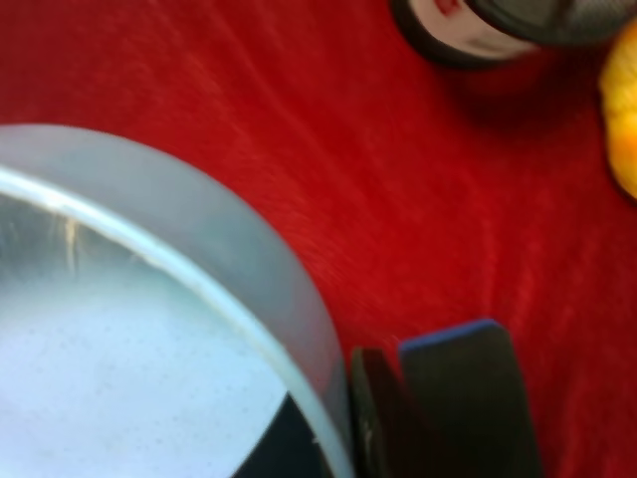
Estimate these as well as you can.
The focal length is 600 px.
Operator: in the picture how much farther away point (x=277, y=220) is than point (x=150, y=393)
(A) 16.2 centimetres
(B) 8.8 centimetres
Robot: (A)
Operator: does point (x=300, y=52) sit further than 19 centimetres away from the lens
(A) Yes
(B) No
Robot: (A)
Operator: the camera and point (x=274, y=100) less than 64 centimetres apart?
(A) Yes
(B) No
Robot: (A)
